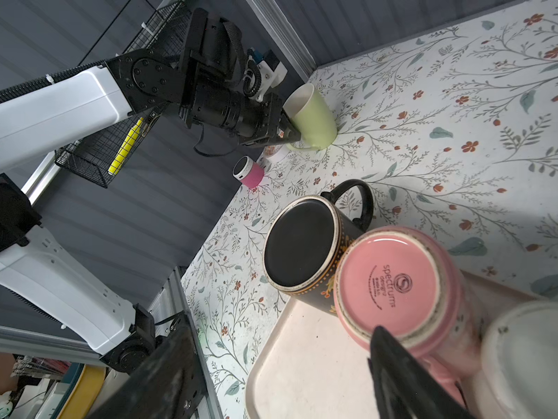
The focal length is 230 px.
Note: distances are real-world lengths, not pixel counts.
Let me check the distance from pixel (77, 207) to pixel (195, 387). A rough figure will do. roughly 48 cm
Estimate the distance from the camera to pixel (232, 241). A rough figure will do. roughly 57 cm
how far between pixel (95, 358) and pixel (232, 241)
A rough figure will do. roughly 52 cm
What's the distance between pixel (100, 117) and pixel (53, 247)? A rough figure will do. roughly 19 cm
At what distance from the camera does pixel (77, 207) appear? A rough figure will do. roughly 57 cm
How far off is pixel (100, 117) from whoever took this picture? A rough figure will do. roughly 28 cm
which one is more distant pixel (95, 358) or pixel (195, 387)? pixel (95, 358)
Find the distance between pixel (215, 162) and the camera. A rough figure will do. roughly 71 cm
